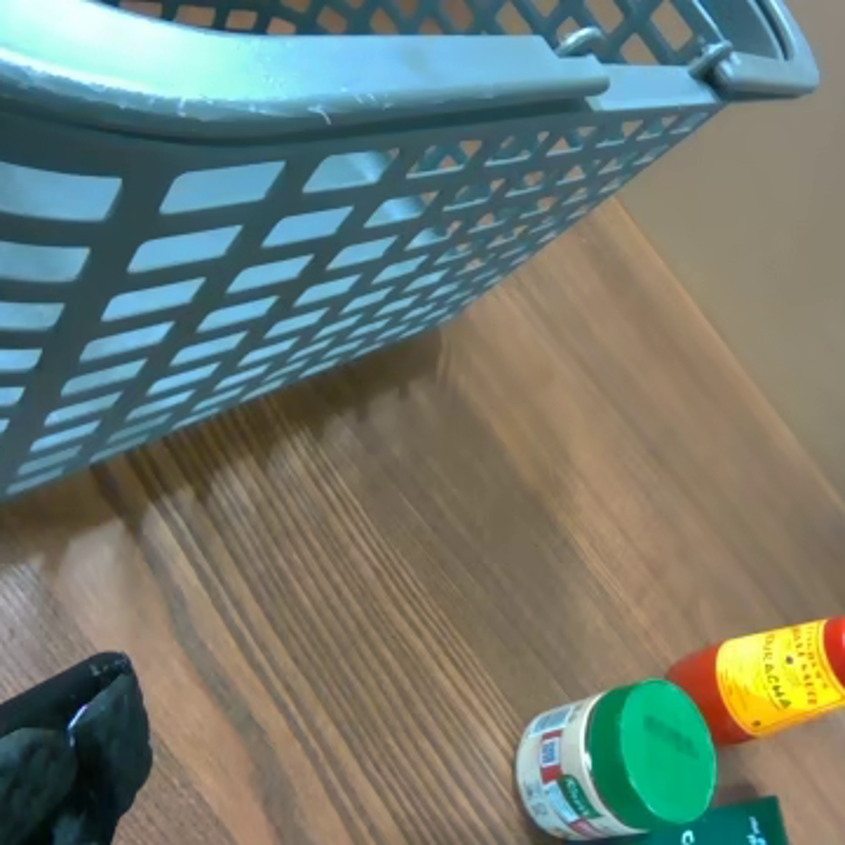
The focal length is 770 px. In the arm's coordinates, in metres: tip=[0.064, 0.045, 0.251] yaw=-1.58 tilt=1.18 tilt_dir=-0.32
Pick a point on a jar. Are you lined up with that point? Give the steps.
Jar: pixel (618, 756)
Spot straight below the gripper: below the image
Error right in the image ≈ 0.202 m
Error up in the image ≈ 0.050 m
Image right, in the arm's axes = (cos(yaw), sin(yaw)) = (cos(-1.58), sin(-1.58)) = (-0.009, -1.000)
Image up, in the arm's axes = (-sin(yaw), cos(yaw)) = (1.000, -0.009)
Move = error right × image right + error up × image up = 0.202 × (-0.009, -1.000) + 0.050 × (1.000, -0.009) = (0.048, -0.202) m
Target = tip + move = (0.064, 0.045) + (0.048, -0.202) = (0.112, -0.157) m
Length of the move = √(0.048² + (-0.202)²) = 0.208 m
Lined up (within 0.02 m)? 0.208 ≥ 0.02, so no
